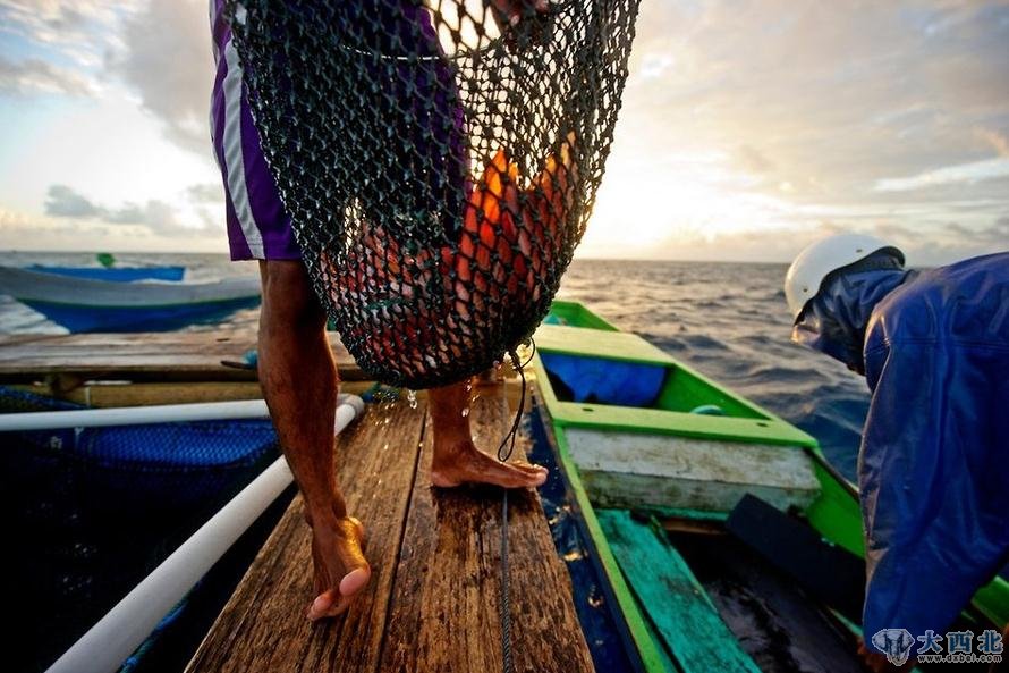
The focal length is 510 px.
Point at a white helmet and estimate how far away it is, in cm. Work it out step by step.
Location: (825, 265)
Opposite edges: (785, 291), (874, 236)
Apparent span = sqrt((874 - 785)**2 + (291 - 236)**2) = 105 px
Physical span ~ 24.0 cm
Distance = focal length * physical span / apparent span = 510 * 24.0 / 105 = 116.6 cm
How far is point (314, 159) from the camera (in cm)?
56.3
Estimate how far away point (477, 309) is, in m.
0.58
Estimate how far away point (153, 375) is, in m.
1.51
